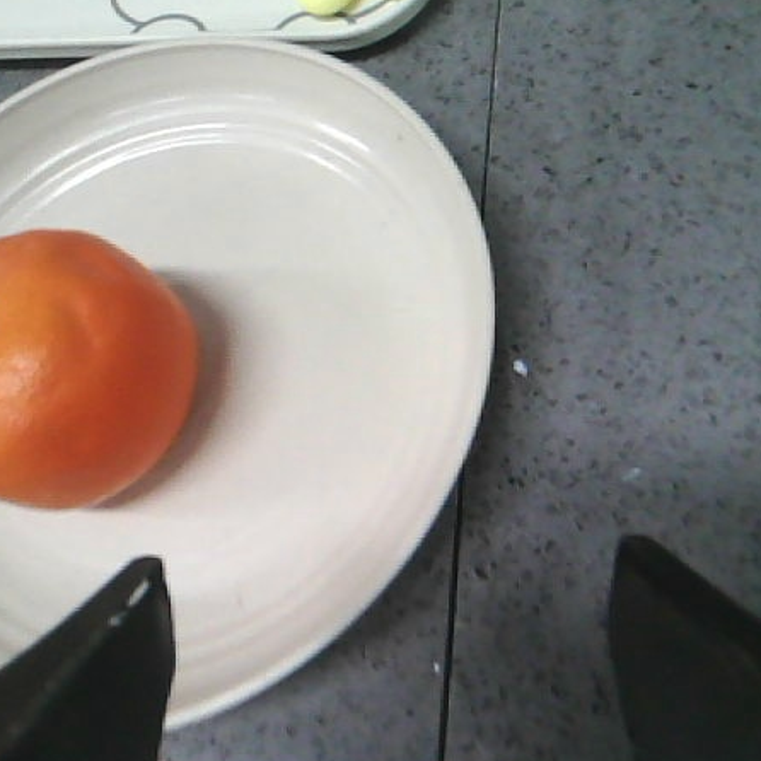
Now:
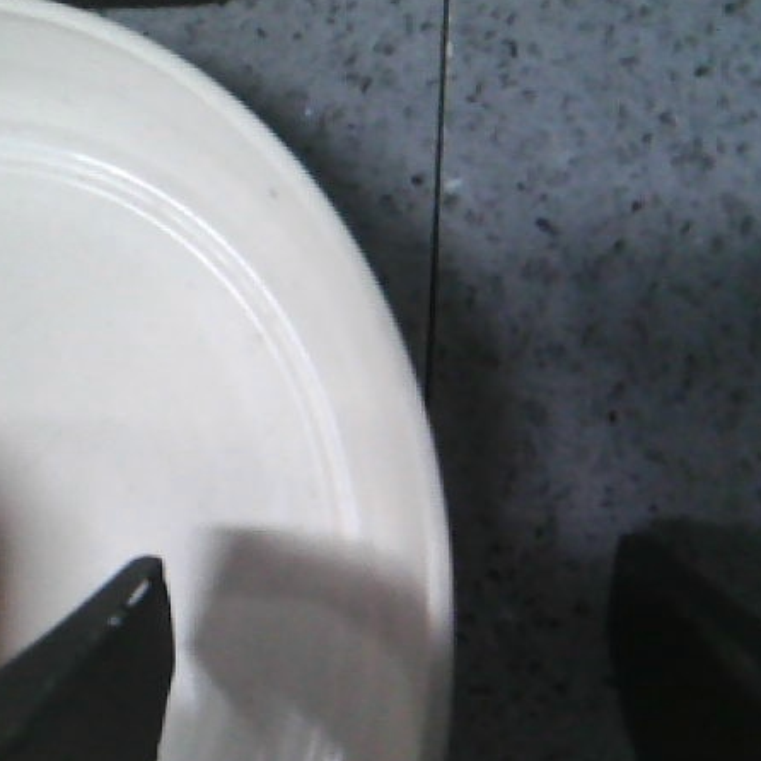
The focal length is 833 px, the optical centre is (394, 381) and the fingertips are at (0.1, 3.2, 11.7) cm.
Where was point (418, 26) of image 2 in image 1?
[478, 71]
